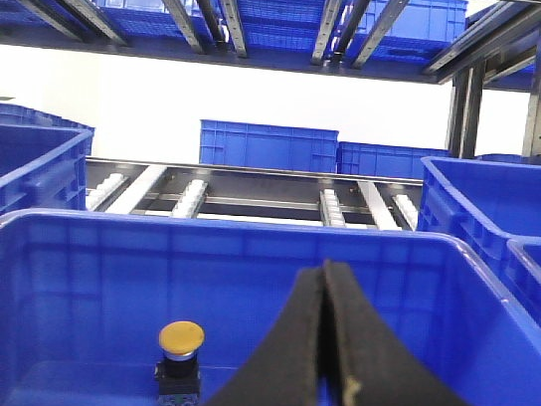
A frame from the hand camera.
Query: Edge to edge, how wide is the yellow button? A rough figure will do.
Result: About 4cm.
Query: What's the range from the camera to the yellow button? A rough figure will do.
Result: About 41cm.
